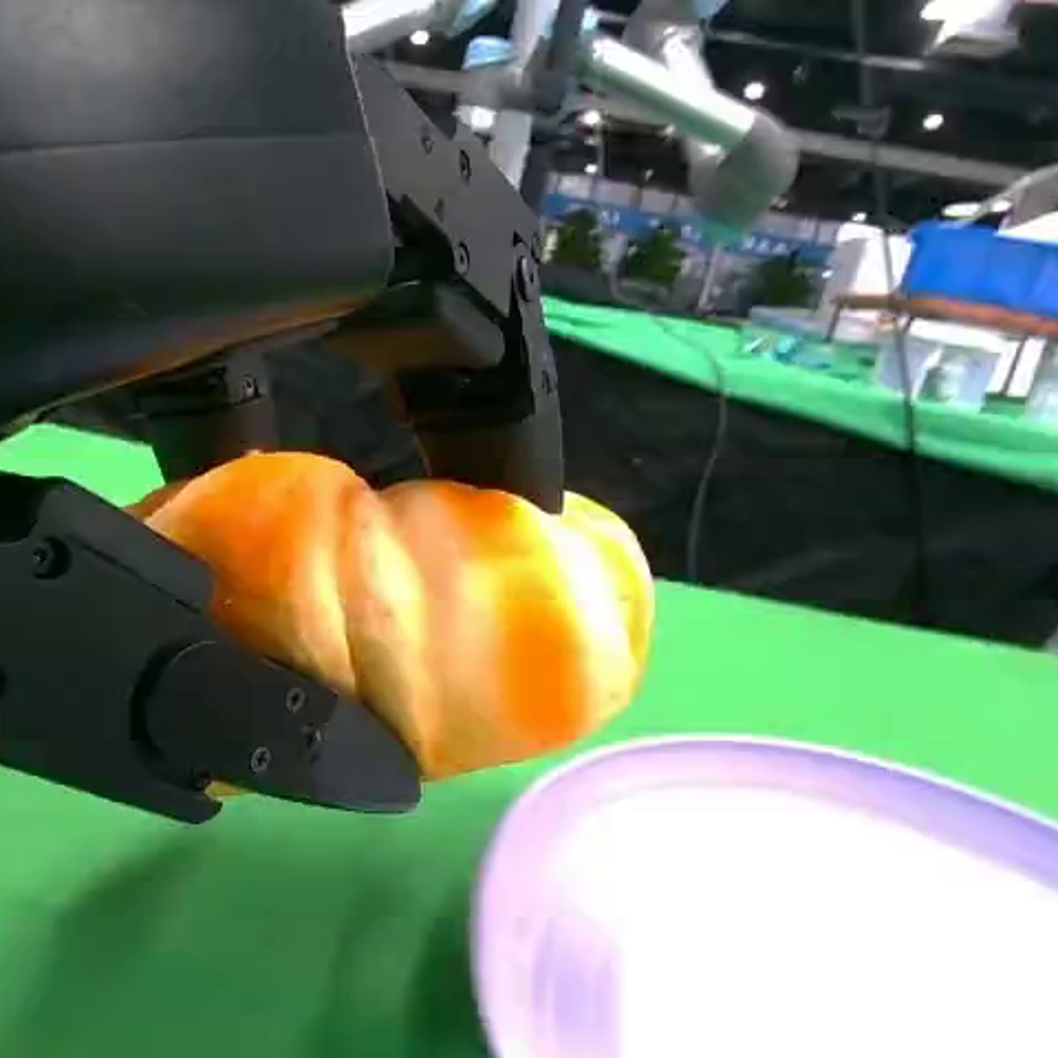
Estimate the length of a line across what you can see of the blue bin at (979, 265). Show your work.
Actual size ≈ 6.7 cm
Edge pixels: (1002, 306), (1013, 239)
Apparent size = √((1013 − 1002)² + (306 − 239)²) = 68 px
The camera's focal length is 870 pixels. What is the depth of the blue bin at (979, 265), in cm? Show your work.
Distance = focal length × actual size ÷ apparent size = 870 × 6.7 ÷ 68 = 85.7 cm
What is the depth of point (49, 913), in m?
0.18
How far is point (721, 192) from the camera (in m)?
1.49
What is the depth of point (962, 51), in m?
4.79
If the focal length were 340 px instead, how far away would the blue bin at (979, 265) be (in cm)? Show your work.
Distance = focal length × actual size ÷ apparent size = 340 × 6.7 ÷ 68 = 33.5 cm
